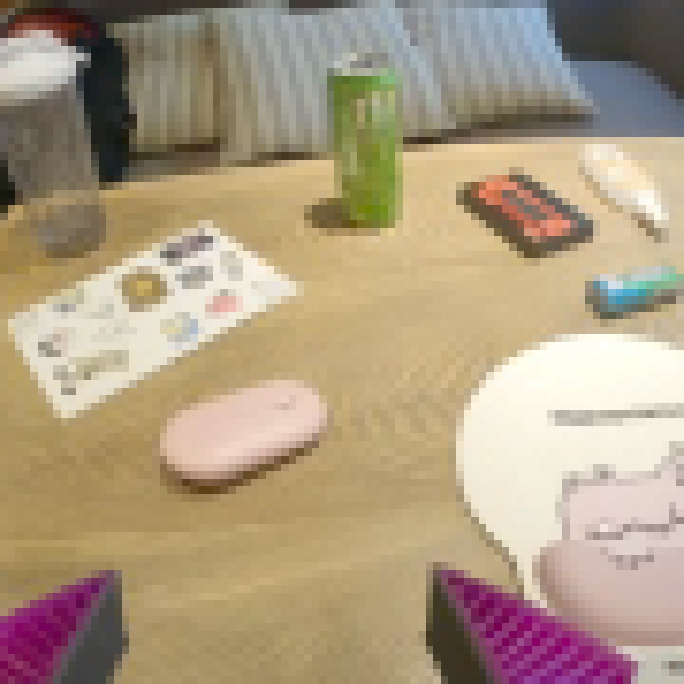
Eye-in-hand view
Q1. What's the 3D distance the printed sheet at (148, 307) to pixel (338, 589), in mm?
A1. About 295 millimeters

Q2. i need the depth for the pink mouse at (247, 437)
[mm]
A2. About 399 millimeters

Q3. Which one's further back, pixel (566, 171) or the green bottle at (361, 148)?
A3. Pixel (566, 171)

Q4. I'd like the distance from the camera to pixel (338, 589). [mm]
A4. About 336 millimeters

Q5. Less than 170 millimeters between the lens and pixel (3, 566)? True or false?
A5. False

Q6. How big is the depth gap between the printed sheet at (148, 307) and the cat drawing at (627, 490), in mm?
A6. About 166 millimeters

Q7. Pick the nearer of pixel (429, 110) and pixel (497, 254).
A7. Pixel (497, 254)

